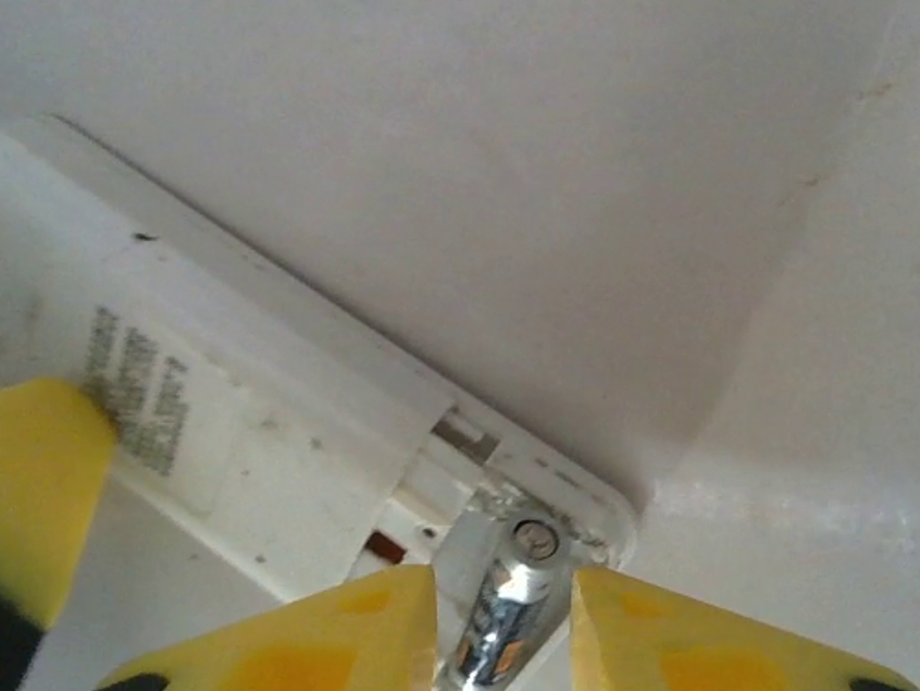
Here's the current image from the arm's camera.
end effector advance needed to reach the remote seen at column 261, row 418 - 1.0 inches
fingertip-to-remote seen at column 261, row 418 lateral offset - 1.5 inches left
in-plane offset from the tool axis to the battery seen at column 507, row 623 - 0.0 inches right, then 0.6 inches down
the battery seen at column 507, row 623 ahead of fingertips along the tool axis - 0.4 inches
